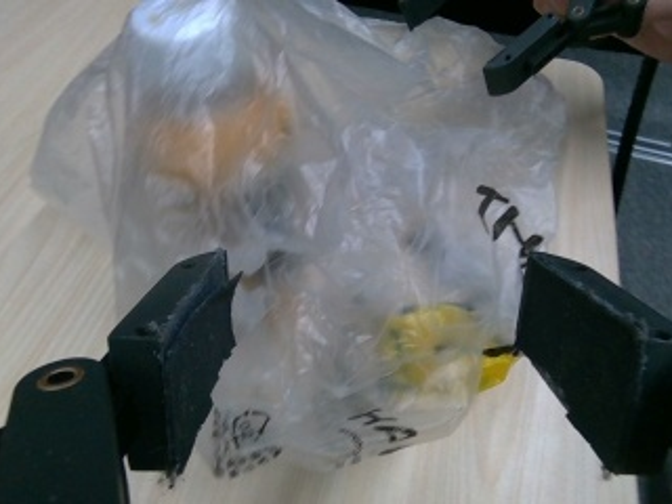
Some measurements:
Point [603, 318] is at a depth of 0.075 m.
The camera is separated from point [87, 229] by 0.294 m.
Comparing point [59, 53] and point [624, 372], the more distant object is point [59, 53].
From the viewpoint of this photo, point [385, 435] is 0.169 m away.
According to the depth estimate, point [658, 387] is 0.068 m from the camera.
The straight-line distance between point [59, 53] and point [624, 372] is 0.477 m.
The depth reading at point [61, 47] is 0.403 m.
